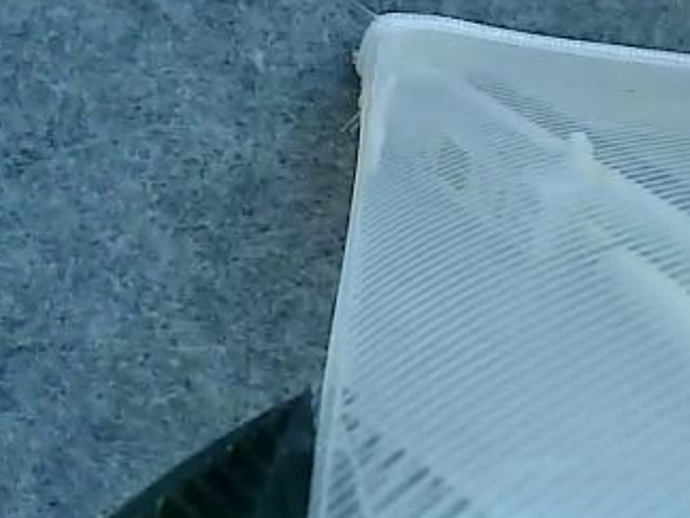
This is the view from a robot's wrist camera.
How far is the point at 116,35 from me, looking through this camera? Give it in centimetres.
26.8

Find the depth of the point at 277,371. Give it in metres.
0.256

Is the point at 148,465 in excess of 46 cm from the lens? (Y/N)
N

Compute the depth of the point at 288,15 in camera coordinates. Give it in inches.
10.6

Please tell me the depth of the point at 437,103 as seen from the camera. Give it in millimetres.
258

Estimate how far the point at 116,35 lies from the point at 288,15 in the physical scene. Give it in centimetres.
4.8

